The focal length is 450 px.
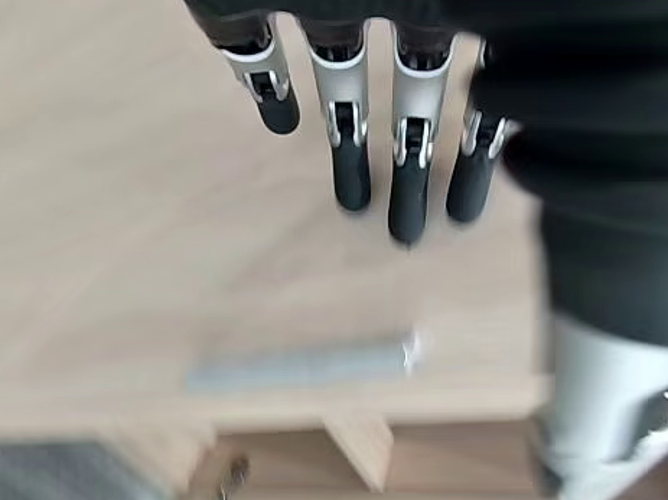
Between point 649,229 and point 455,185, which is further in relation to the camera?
point 455,185

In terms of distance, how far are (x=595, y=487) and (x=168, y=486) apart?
84.5 centimetres

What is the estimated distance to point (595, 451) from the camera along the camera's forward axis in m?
0.090

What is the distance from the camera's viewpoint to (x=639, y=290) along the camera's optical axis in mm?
59

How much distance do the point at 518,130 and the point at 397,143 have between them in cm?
8.0

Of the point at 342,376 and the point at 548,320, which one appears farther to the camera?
the point at 342,376

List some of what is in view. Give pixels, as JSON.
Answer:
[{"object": "slim silver handle", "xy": [297, 369]}]

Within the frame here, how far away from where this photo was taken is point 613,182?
0.054 m

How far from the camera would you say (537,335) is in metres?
0.156

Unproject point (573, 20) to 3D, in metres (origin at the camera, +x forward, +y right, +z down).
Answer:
(0.048, 0.026, -0.025)

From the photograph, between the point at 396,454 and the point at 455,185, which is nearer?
the point at 455,185

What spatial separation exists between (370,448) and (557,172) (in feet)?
2.128

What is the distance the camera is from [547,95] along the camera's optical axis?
0.055m

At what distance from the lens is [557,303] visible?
71 mm

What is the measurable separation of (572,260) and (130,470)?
85.7cm

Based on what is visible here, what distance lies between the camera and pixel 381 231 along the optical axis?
18.2 centimetres

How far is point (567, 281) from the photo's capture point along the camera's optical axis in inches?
2.62

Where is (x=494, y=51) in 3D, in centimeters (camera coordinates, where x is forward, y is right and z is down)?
(6.1, 2.2, -2.7)
